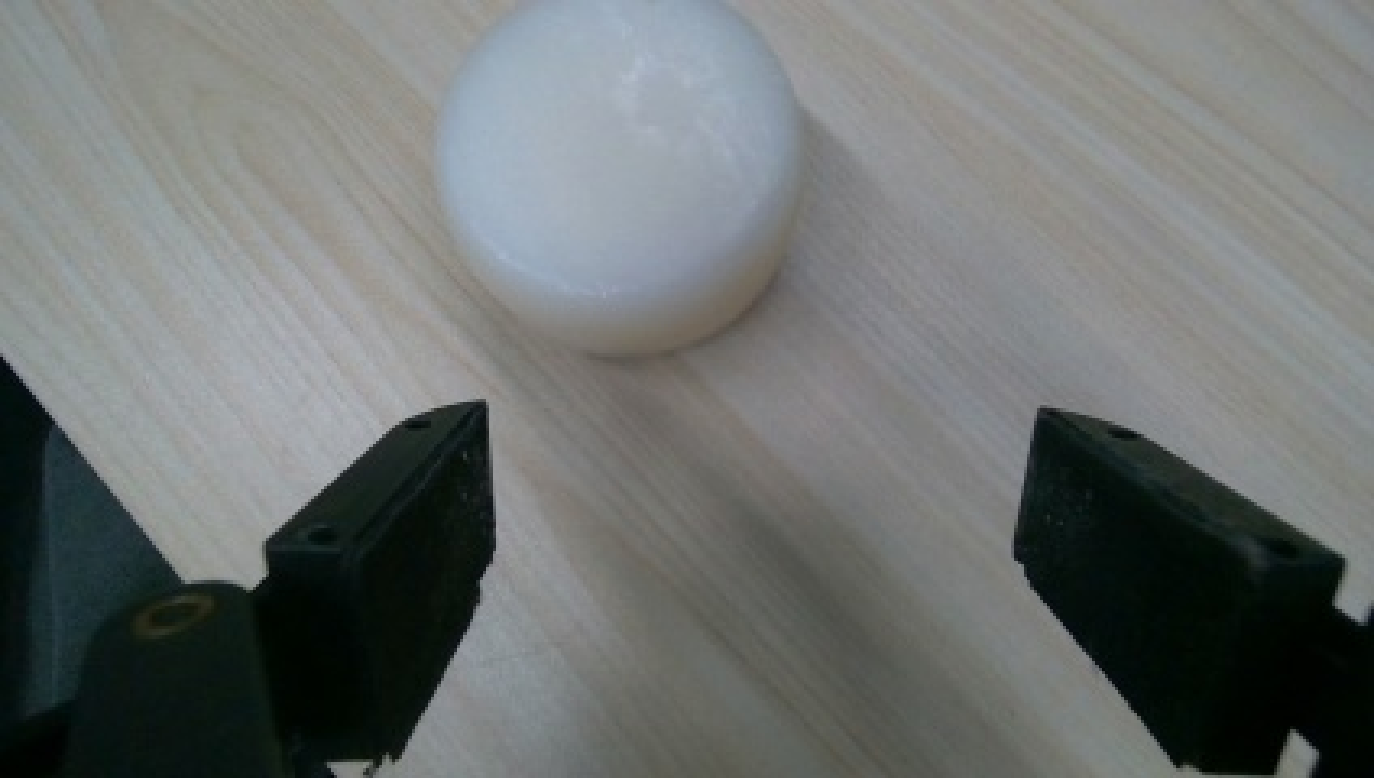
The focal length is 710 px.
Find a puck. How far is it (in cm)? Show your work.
Pixel: (623, 173)
Endpoints: (439, 178), (805, 178)
Apparent span = 805 - 439 = 366 px
Physical span: about 6.3 cm
Distance = focal length * physical span / apparent span = 710 * 6.3 / 366 = 12.2 cm
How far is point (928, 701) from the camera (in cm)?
13.7
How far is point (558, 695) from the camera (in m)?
0.140
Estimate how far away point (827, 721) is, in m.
0.137
